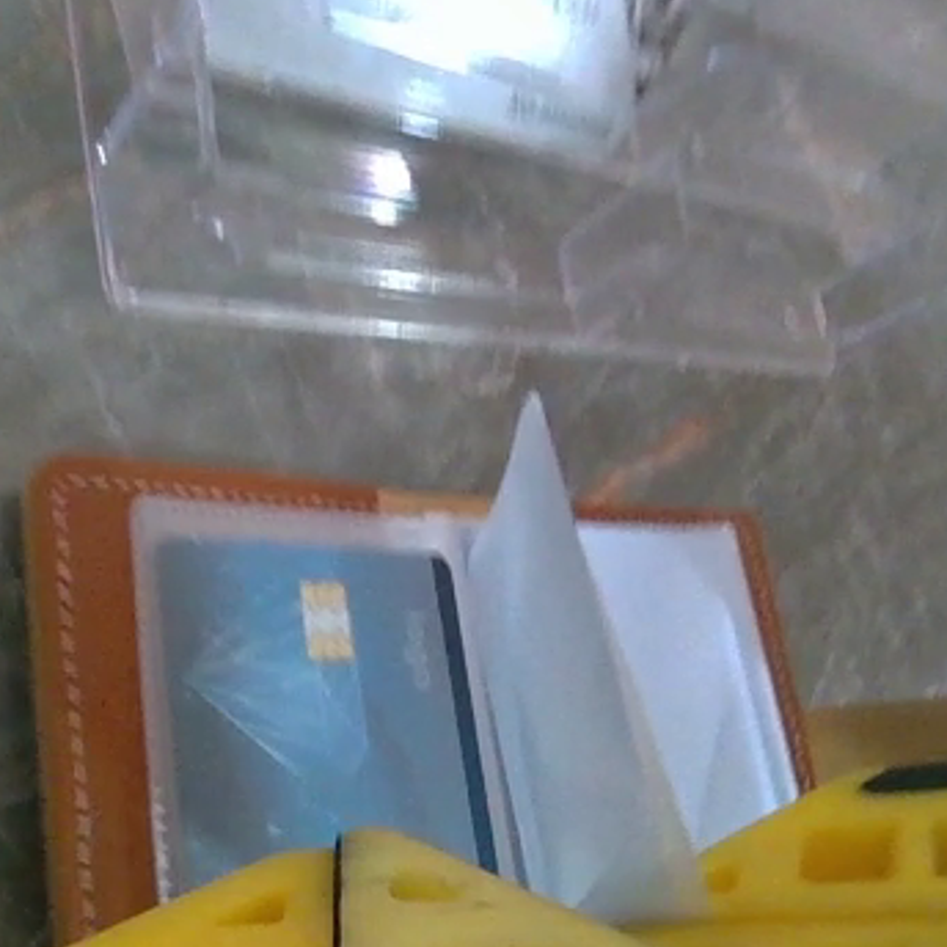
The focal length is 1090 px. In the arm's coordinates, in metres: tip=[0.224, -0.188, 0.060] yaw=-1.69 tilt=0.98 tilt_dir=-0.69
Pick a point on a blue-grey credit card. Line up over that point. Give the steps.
Blue-grey credit card: at (320, 717)
Spot straight below the gripper: (145, 885)
Offset right in the image ≈ 0.024 m
Offset up in the image ≈ 0.021 m
Image right, in the arm's axes = (cos(yaw), sin(yaw)) = (cos(-1.69), sin(-1.69)) = (-0.119, -0.993)
Image up, in the arm's axes = (-sin(yaw), cos(yaw)) = (0.993, -0.119)
Move = offset right * image right + offset up * image up = 0.024 * (-0.119, -0.993) + 0.021 * (0.993, -0.119) = (0.018, -0.026) m
New position = tip + move = (0.224, -0.188) + (0.018, -0.026) = (0.242, -0.214) m
Length of the move = sqrt(0.018^2 + (-0.026)^2) = 0.032 m
Already lined up (within 0.02 m)? 0.032 >= 0.02, so no
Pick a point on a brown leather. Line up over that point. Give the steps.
Brown leather: at (75, 496)
Spot straight below the gripper: (145, 885)
Offset right in the image ≈ -0.012 m
Offset up in the image ≈ 0.046 m
Image right, in the arm's axes = (cos(yaw), sin(yaw)) = (cos(-1.69), sin(-1.69)) = (-0.119, -0.993)
Image up, in the arm's axes = (-sin(yaw), cos(yaw)) = (0.993, -0.119)
Move = offset right * image right + offset up * image up = -0.012 * (-0.119, -0.993) + 0.046 * (0.993, -0.119) = (0.047, 0.006) m
New position = tip + move = (0.224, -0.188) + (0.047, 0.006) = (0.271, -0.182) m
Length of the move = sqrt(0.047^2 + 0.006^2) = 0.047 m
Already lined up (within 0.02 m)? 0.047 >= 0.02, so no
